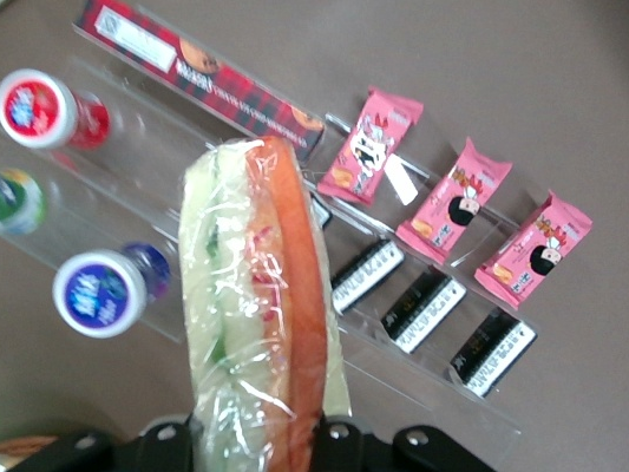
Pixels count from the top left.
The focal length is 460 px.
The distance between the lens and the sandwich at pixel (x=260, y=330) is 12.8cm.
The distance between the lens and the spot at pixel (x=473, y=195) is 45.2cm.
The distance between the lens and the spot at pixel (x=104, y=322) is 29.0cm.
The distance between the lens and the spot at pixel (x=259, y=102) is 39.6cm.
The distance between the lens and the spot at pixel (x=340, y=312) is 38.7cm.
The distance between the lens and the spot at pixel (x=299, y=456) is 11.2cm.
